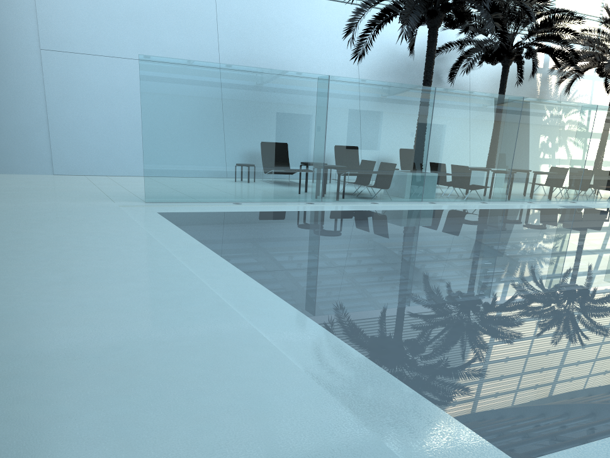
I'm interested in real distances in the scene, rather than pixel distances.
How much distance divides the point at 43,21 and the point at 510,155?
42.7ft

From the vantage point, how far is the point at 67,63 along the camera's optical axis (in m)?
16.2

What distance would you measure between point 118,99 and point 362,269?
40.8 feet

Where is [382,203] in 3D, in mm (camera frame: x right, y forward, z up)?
(1841, 13361, 586)

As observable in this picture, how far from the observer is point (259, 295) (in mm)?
5264

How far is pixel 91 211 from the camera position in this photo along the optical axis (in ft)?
31.5

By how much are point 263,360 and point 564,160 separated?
14.8 m

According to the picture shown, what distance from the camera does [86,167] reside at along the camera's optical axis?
16177 millimetres

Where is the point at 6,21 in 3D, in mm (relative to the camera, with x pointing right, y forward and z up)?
(-7813, 15627, 5330)

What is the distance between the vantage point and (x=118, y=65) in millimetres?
16767

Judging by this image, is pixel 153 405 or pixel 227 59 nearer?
pixel 153 405

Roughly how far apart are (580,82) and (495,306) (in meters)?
23.4

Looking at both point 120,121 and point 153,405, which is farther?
point 120,121

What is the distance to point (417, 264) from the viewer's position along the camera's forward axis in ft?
23.2

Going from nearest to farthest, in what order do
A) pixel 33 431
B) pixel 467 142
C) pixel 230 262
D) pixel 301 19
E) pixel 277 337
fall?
pixel 33 431 → pixel 277 337 → pixel 230 262 → pixel 467 142 → pixel 301 19

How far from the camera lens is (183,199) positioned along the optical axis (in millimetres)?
11442

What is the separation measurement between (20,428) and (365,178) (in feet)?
36.8

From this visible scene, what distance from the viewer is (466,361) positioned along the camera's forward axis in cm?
387

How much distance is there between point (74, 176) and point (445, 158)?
10.0 metres

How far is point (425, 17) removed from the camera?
14665mm

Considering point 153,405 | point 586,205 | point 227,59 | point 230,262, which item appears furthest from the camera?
point 227,59

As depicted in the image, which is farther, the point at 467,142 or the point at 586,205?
the point at 586,205

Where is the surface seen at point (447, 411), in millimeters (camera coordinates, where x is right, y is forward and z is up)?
(840, 3098, -1061)
